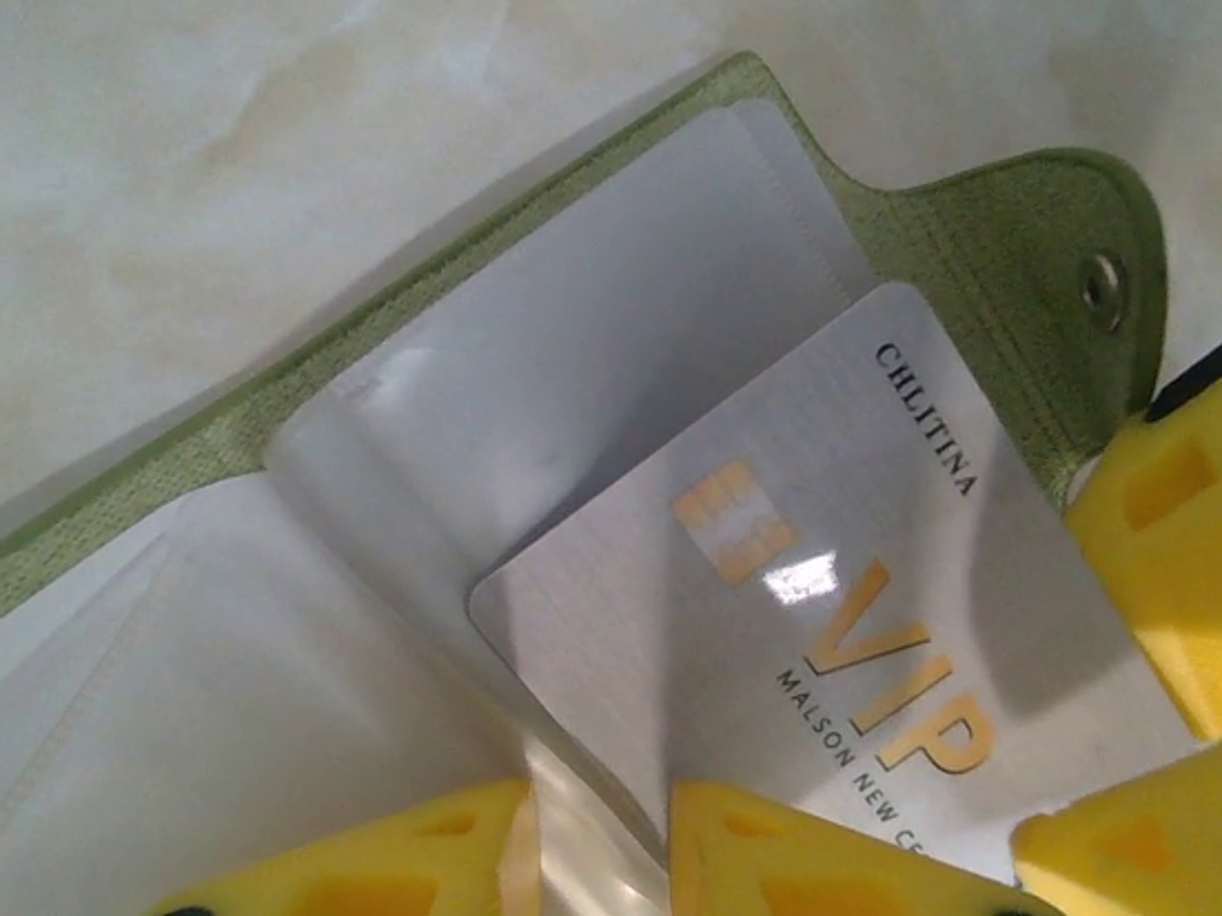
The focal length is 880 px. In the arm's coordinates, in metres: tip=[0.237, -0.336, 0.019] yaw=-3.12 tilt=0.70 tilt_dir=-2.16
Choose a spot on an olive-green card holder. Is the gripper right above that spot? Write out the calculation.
Olive-green card holder: pixel (983, 231)
Going straight down, the gripper lands at: (598, 822)
Gap right in the image: about 0.061 m
Gap up in the image: about 0.077 m
Image right, in the arm's axes = (cos(yaw), sin(yaw)) = (cos(-3.12), sin(-3.12)) = (-1.000, -0.022)
Image up, in the arm's axes = (-sin(yaw), cos(yaw)) = (0.022, -1.000)
Move = gap right * image right + gap up * image up = 0.061 * (-1.000, -0.022) + 0.077 * (0.022, -1.000) = (-0.059, -0.078) m
Target = tip + move = (0.237, -0.336) + (-0.059, -0.078) = (0.178, -0.414) m
Length of the move = sqrt((-0.059)^2 + (-0.078)^2) = 0.098 m
Lined up (within 0.02 m)? 0.098 >= 0.02, so no
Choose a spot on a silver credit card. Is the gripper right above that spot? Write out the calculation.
Silver credit card: pixel (850, 586)
Going straight down, the gripper lands at: (598, 822)
Gap right in the image: about 0.023 m
Gap up in the image: about 0.026 m
Image right, in the arm's axes = (cos(yaw), sin(yaw)) = (cos(-3.12), sin(-3.12)) = (-1.000, -0.022)
Image up, in the arm's axes = (-sin(yaw), cos(yaw)) = (0.022, -1.000)
Move = gap right * image right + gap up * image up = 0.023 * (-1.000, -0.022) + 0.026 * (0.022, -1.000) = (-0.022, -0.027) m
Target = tip + move = (0.237, -0.336) + (-0.022, -0.027) = (0.215, -0.363) m
Length of the move = sqrt((-0.022)^2 + (-0.027)^2) = 0.035 m
Lined up (within 0.02 m)? 0.035 >= 0.02, so no
